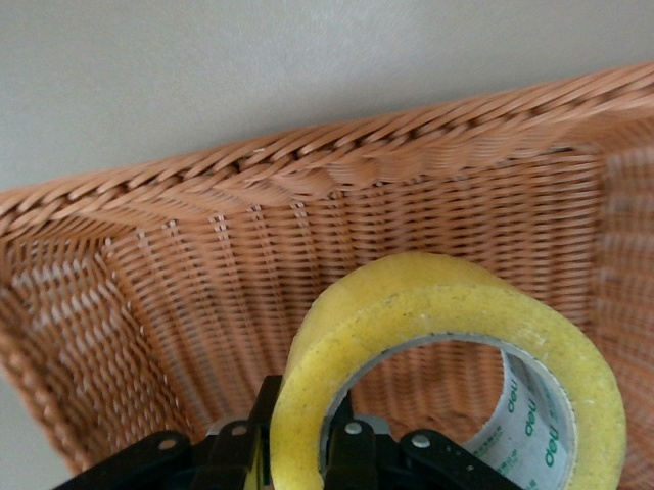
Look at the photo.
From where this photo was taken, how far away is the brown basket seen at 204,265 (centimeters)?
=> ~23.2 cm
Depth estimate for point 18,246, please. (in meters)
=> ~0.179 m
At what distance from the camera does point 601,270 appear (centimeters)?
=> ~22.2 cm
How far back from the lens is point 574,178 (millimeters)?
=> ~206 mm
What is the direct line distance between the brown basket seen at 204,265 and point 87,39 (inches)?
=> ~5.0 in
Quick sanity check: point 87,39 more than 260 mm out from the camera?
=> no
